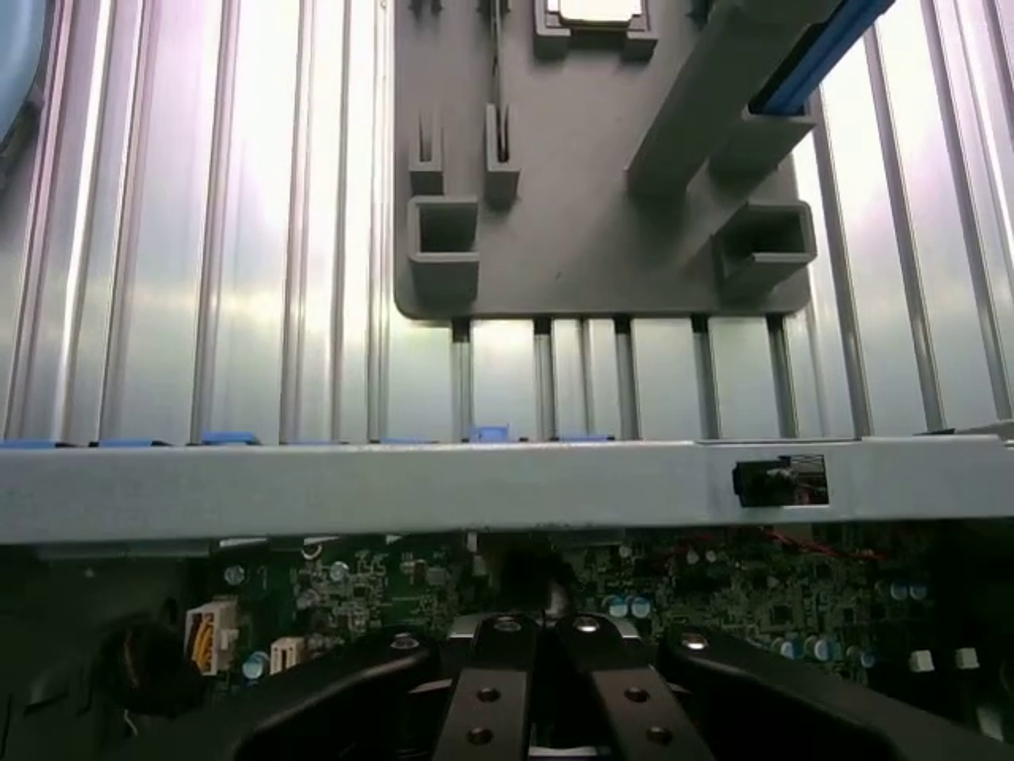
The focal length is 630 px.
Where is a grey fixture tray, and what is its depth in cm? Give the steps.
Location: (567, 237)
Opposite edges: (396, 159), (781, 159)
Size in pixels = 781 - 396 = 385 px
True size ≈ 19.6 cm
Distance = focal length × true size / size in pixels = 630 × 19.6 / 385 = 32.1 cm
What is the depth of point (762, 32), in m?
0.20
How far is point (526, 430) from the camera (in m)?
0.29
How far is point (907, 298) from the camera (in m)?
0.33
